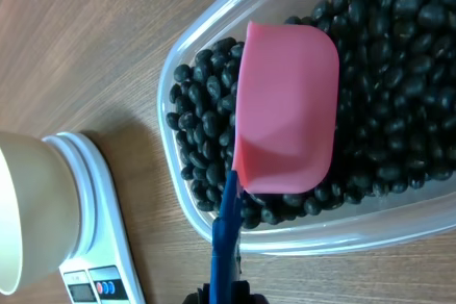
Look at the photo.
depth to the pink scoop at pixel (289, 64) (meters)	0.13
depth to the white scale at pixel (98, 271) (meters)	0.37
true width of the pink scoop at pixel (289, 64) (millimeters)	40
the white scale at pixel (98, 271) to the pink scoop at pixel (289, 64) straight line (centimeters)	32
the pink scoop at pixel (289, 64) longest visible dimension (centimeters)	7
